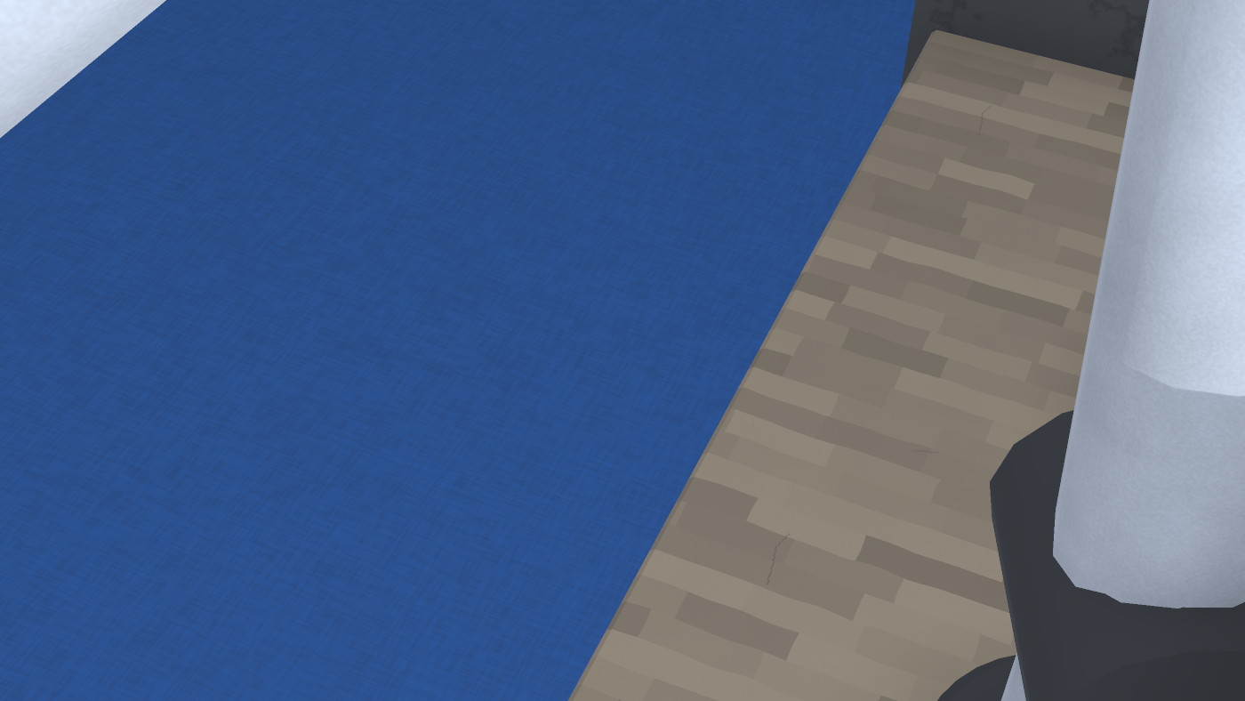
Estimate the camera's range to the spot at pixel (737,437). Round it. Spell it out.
fifty-six centimetres
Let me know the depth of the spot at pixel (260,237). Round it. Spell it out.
two hundred two centimetres
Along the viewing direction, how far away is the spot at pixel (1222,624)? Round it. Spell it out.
thirty-three centimetres
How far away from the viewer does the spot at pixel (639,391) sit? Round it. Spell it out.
one hundred eighty-five centimetres
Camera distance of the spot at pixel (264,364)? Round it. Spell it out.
one hundred eighty-seven centimetres
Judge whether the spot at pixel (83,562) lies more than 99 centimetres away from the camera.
yes
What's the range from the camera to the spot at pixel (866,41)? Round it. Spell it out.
two hundred thirty-five centimetres
